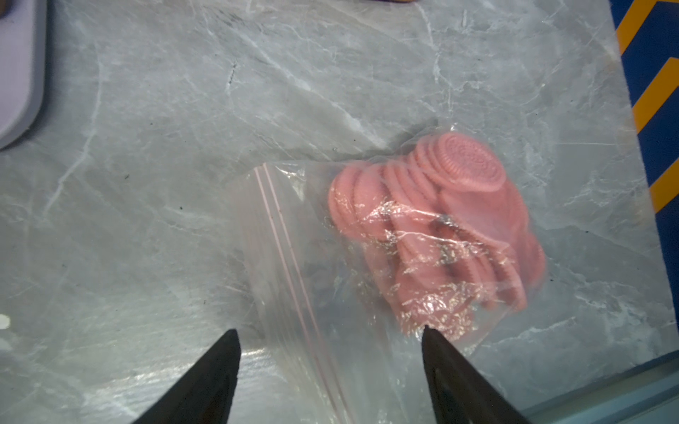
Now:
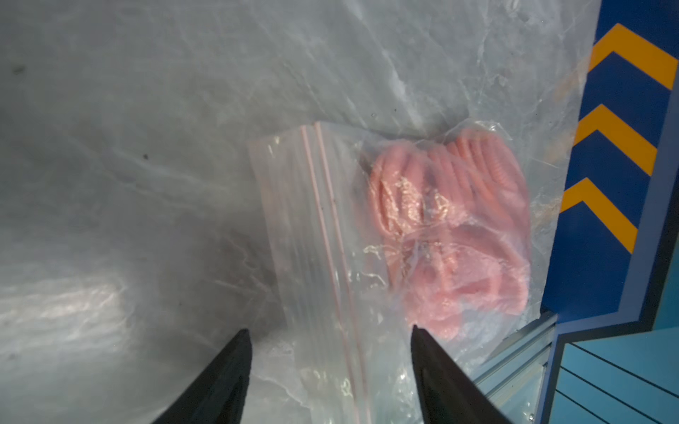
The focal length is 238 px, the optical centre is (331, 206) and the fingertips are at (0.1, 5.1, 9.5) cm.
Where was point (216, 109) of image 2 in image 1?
[217, 172]
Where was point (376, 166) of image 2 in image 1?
[331, 185]
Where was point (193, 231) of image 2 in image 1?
[209, 251]
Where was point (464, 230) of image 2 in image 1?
[413, 221]
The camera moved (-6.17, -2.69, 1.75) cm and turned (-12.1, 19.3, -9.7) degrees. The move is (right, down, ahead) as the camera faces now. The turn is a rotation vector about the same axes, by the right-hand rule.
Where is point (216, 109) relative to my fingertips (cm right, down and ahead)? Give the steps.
In image 1: (217, 172)
Lens distortion: small
With the camera's turn undone = (217, 172) rotated by (12.1, -19.3, 9.7) degrees = (95, 65)
Shift in x = 95 − 216 = -121 px
Pixels from centre = 95 − 331 = -236 px
Depth = (focal length × move right − pixels from centre × move ahead) ÷ shift = (238 × (-6.17) − (-236) × 1.75) ÷ (-121) = (-1468.46 − (-413)) ÷ (-121) = -1055.46 ÷ (-121) = 8.7 cm
Right of the camera ≈ -4.3 cm
Down from the camera ≈ -3.4 cm
From the fingertips = (right, down, depth) − fingertips = (-4.3, -3.4, 8.7) − (0.1, 5.1, 9.5) = (-4.4, -8.5, -0.8) cm
Between the fingers? no
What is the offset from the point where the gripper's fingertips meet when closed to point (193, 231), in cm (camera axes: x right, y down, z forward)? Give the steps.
In image 1: (209, 251)
Lens distortion: small
With the camera's turn undone = (209, 251) rotated by (12.1, -19.3, 9.7) degrees = (80, 170)
Shift in x = 80 − 193 = -113 px
Pixels from centre = 80 − 331 = -251 px
Depth = (focal length × move right − pixels from centre × move ahead) ÷ shift = (238 × (-6.17) − (-251) × 1.75) ÷ (-113) = (-1468.46 − (-439.25)) ÷ (-113) = -1029.21 ÷ (-113) = 9.1 cm
Right of the camera = (x − centre x) × depth ÷ focal length = (193 − 331) × 9.1 ÷ 238 = -5.3 cm
Down from the camera = (y − centre y) × depth ÷ focal length = (231 − 206) × 9.1 ÷ 238 = 1.0 cm
From the fingertips = (right, down, depth) − fingertips = (-5.3, 1.0, 9.1) − (0.1, 5.1, 9.5) = (-5.4, -4.1, -0.4) cm
Between the fingers? no
